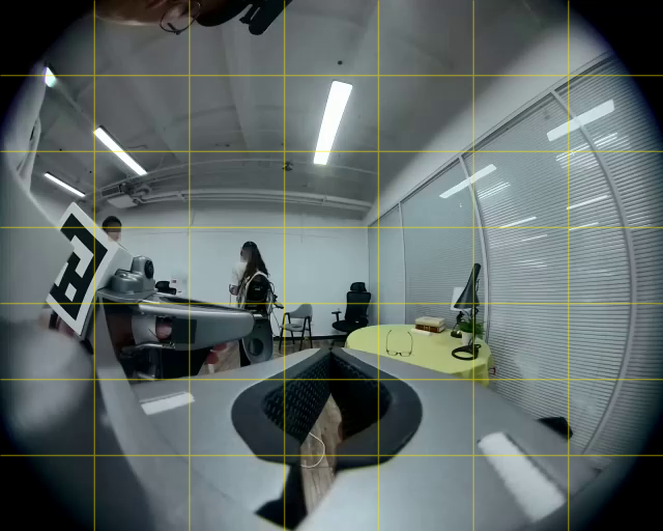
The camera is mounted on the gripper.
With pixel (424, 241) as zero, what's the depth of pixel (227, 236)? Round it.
1.1m.

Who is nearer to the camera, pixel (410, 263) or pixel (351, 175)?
Pixel (410, 263).

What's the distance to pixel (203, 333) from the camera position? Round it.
0.1m.

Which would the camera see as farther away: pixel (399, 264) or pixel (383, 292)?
Pixel (383, 292).

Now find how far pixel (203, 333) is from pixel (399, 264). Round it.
2.4m.

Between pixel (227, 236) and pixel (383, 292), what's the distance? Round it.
3.2m.

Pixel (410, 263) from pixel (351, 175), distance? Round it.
2.2m.

